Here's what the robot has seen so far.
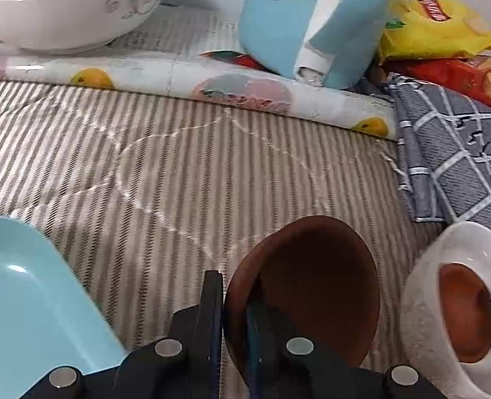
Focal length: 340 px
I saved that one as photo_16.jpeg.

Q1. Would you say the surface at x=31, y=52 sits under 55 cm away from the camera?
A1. yes

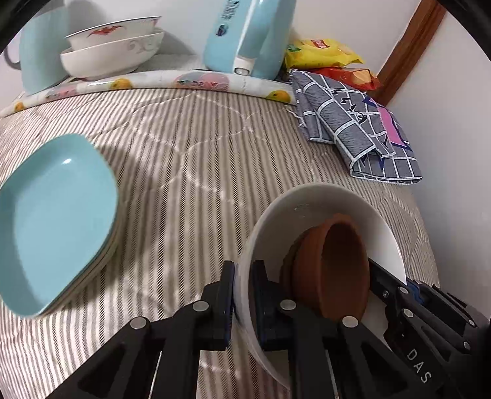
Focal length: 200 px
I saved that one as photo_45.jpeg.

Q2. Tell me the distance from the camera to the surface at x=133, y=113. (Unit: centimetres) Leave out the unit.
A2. 21.6

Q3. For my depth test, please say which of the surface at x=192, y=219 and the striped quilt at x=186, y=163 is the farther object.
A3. striped quilt at x=186, y=163

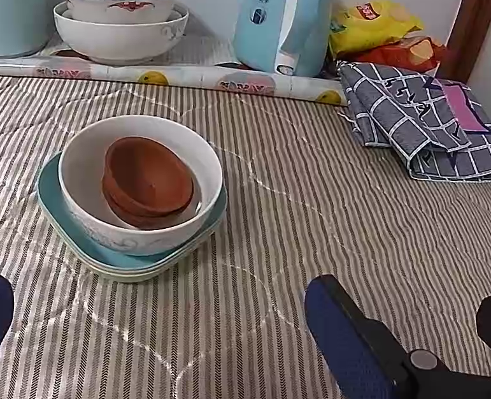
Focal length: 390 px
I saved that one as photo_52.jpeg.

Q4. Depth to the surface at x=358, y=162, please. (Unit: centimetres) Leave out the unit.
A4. 47.6

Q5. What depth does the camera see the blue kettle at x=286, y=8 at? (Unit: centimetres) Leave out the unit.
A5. 49.2

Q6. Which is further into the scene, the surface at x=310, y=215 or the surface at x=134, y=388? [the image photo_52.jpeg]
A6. surface at x=310, y=215

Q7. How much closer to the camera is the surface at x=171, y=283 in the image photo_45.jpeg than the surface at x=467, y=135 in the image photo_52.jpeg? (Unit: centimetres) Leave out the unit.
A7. 39.7

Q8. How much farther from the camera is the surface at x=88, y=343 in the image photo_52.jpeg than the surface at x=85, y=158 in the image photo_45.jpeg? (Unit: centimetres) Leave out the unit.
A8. 11.8

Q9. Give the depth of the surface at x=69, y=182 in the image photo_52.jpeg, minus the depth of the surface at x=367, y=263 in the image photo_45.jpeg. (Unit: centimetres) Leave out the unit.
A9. 14.7

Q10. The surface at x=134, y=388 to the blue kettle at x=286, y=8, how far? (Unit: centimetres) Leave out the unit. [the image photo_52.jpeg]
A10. 48.2

